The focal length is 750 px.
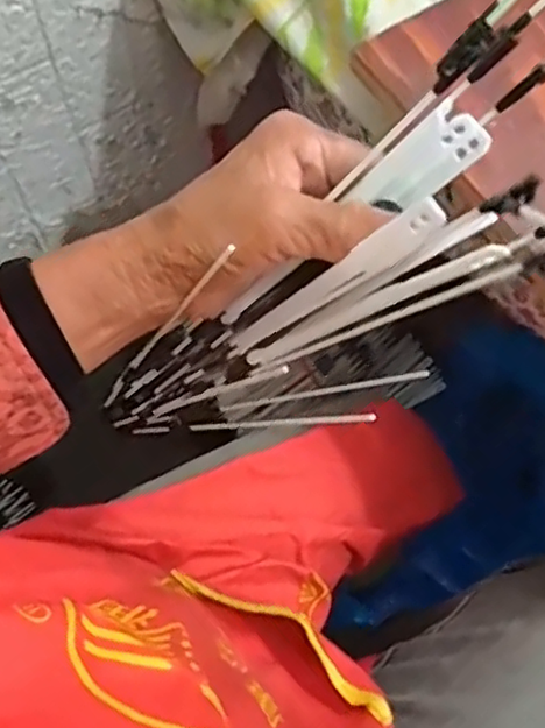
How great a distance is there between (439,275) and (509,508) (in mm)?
936

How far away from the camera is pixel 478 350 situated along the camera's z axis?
120.2cm

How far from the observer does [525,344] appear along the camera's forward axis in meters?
1.163

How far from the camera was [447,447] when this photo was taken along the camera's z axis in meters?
1.207

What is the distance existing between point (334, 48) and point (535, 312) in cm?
26.7

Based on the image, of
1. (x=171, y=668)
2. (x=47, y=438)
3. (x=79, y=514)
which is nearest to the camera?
(x=171, y=668)

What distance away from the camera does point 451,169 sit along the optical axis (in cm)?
30.9

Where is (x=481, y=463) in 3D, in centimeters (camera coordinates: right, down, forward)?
(33.6, 16.0, 118.1)

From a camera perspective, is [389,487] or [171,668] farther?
[389,487]

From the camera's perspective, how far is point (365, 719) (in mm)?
386

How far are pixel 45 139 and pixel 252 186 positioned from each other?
0.513 m

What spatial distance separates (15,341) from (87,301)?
35 mm

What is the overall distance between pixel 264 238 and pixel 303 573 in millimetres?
330

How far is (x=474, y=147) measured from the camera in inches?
11.88

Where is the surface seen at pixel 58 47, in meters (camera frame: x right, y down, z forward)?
(-0.185, -0.274, 0.671)

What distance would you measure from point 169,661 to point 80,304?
158 millimetres

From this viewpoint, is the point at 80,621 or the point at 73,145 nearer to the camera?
the point at 80,621

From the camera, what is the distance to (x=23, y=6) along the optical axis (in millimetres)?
619

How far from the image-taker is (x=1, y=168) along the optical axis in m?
0.740

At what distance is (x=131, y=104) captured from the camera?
77.0 cm

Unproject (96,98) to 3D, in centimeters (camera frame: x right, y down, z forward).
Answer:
(-17.0, -25.4, 74.0)

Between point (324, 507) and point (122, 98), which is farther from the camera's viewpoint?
point (122, 98)

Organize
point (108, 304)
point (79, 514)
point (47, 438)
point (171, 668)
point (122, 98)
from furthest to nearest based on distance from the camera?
point (122, 98) > point (79, 514) > point (47, 438) > point (108, 304) > point (171, 668)
